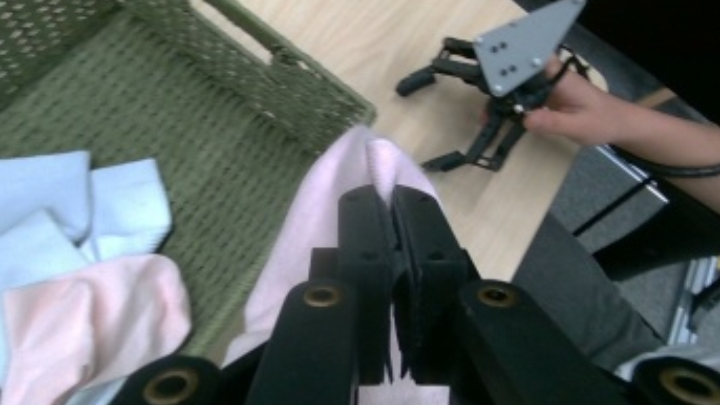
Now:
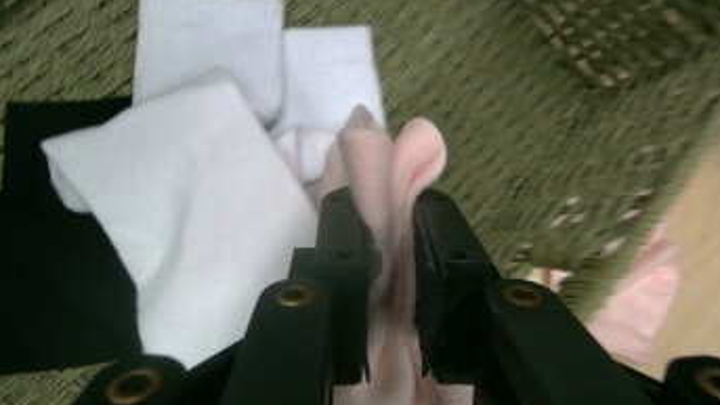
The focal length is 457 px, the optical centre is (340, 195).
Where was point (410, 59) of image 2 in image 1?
[191, 172]
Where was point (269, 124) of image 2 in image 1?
[79, 241]
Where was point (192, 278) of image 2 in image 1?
[24, 345]
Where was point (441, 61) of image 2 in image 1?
[215, 169]
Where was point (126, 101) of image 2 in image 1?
out of view
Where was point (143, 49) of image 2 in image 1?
out of view
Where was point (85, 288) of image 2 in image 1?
out of view
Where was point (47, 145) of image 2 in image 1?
out of view
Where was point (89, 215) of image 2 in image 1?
out of view
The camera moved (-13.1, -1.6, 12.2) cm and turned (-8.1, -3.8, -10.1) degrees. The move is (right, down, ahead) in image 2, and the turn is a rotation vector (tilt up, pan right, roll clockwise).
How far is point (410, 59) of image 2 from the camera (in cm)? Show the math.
Same point in image 1: (191, 172)
Lens distortion: small
With the camera's turn undone = (191, 172) rotated by (8.1, 3.8, 10.1) degrees = (233, 84)
Shift in x = 233 − 410 = -177 px
Pixels from centre = 233 − 340 = -107 px
Depth = (focal length × move right − pixels from centre × move ahead) / shift = (457 × (-13.1) − (-107) × 12.2) / (-177) = (-5986.7 − (-1305.4)) / (-177) = -4681.3 / (-177) = 26.4 cm
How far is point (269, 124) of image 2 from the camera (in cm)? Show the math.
Same point in image 1: (79, 241)
Lens distortion: small
With the camera's turn undone = (79, 241) rotated by (8.1, 3.8, 10.1) degrees = (119, 134)
Shift in x = 119 − 269 = -150 px
Pixels from centre = 119 − 340 = -221 px
Depth = (focal length × move right − pixels from centre × move ahead) / shift = (457 × (-13.1) − (-221) × 12.2) / (-150) = (-5986.7 − (-2696.2)) / (-150) = -3290.5 / (-150) = 21.9 cm
